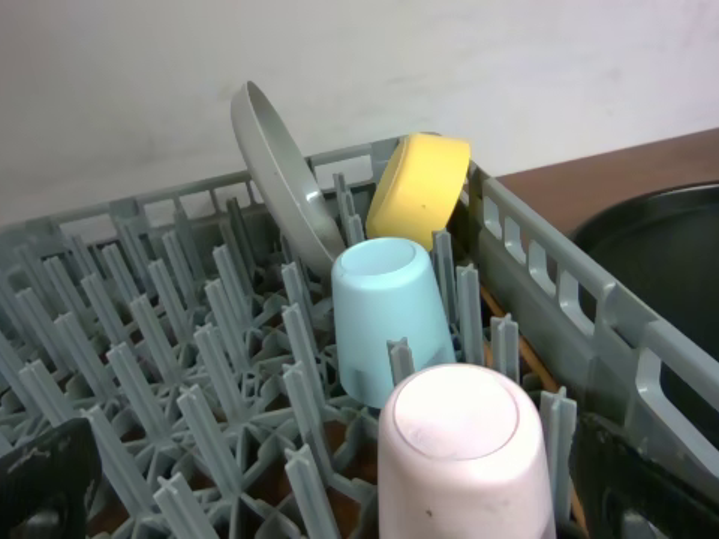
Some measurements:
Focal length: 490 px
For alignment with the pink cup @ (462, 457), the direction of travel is right.
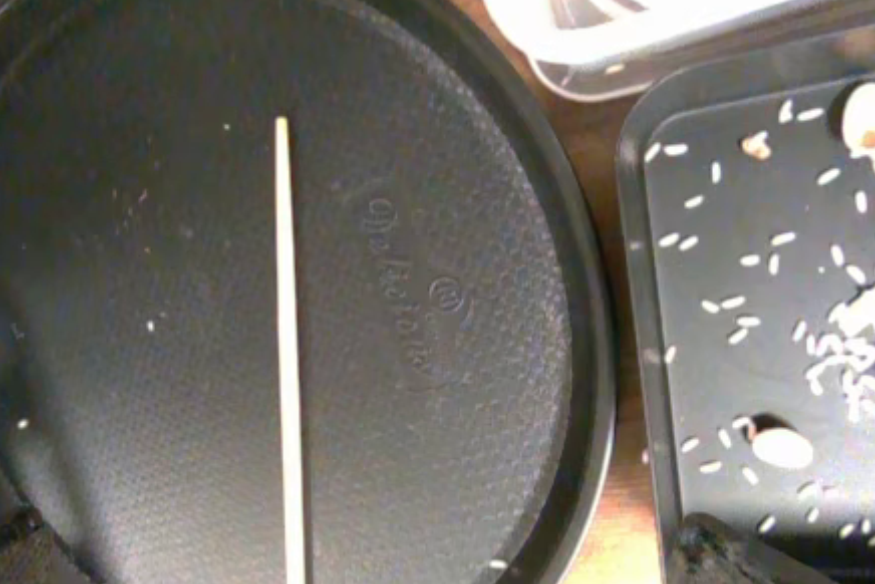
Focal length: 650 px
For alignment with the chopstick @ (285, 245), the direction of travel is left.
